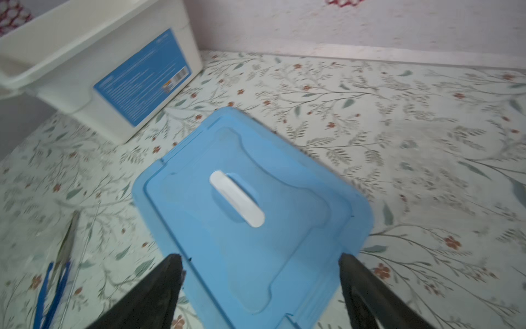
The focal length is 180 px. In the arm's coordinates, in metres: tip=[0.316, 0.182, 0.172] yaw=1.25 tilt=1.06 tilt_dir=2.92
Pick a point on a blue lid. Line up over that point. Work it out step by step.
Blue lid: pixel (263, 279)
Spot straight below the gripper: (281, 278)
Offset right in the image ~ -0.021 m
Offset up in the image ~ 0.000 m
Image right, in the arm's axes = (cos(yaw), sin(yaw)) = (cos(1.25), sin(1.25)) = (0.315, 0.949)
Image up, in the arm's axes = (-sin(yaw), cos(yaw)) = (-0.949, 0.315)
Move = offset right * image right + offset up * image up = -0.021 * (0.315, 0.949) + 0.000 * (-0.949, 0.315) = (-0.007, -0.020) m
New position = tip + move = (0.316, 0.182) + (-0.007, -0.020) = (0.309, 0.162) m
Distance to move = sqrt((-0.007)**2 + (-0.020)**2) = 0.021 m
Lined up already (within 0.02 m)? 0.021 >= 0.02, so no
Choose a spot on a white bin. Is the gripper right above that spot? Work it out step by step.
White bin: pixel (96, 57)
Spot straight below the gripper: (281, 278)
Offset right in the image ~ -0.257 m
Offset up in the image ~ 0.274 m
Image right, in the arm's axes = (cos(yaw), sin(yaw)) = (cos(1.25), sin(1.25)) = (0.315, 0.949)
Image up, in the arm's axes = (-sin(yaw), cos(yaw)) = (-0.949, 0.315)
Move = offset right * image right + offset up * image up = -0.257 * (0.315, 0.949) + 0.274 * (-0.949, 0.315) = (-0.341, -0.158) m
New position = tip + move = (0.316, 0.182) + (-0.341, -0.158) = (-0.025, 0.024) m
Distance to move = sqrt((-0.341)**2 + (-0.158)**2) = 0.376 m
Lined up (within 0.02 m)? 0.376 >= 0.02, so no
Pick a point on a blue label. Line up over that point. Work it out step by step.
Blue label: pixel (143, 81)
Spot straight below the gripper: (281, 278)
Offset right in the image ~ -0.246 m
Offset up in the image ~ 0.316 m
Image right, in the arm's axes = (cos(yaw), sin(yaw)) = (cos(1.25), sin(1.25)) = (0.315, 0.949)
Image up, in the arm's axes = (-sin(yaw), cos(yaw)) = (-0.949, 0.315)
Move = offset right * image right + offset up * image up = -0.246 * (0.315, 0.949) + 0.316 * (-0.949, 0.315) = (-0.377, -0.134) m
New position = tip + move = (0.316, 0.182) + (-0.377, -0.134) = (-0.061, 0.048) m
Distance to move = sqrt((-0.377)**2 + (-0.134)**2) = 0.400 m
Lined up already (within 0.02 m)? 0.400 >= 0.02, so no
